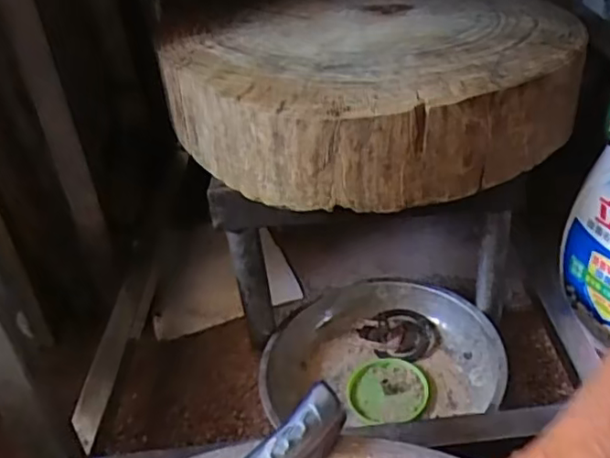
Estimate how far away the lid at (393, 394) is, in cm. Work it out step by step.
Edge pixels: (346, 390), (430, 390)
Real size ≈ 7.6 cm
Size in pixels = 430 - 346 = 84 px
Focal length ≈ 600 px
Distance from the camera = focal length × real size / size in pixels = 600 × 7.6 / 84 = 54.3 cm
